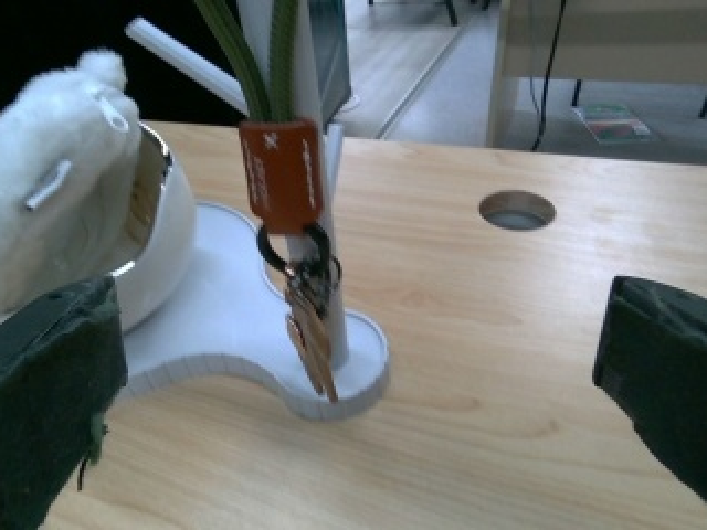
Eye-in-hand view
- Which is further off, the orange tag or point 186,411?
- point 186,411
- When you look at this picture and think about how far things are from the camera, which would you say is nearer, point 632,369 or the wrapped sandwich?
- wrapped sandwich not found
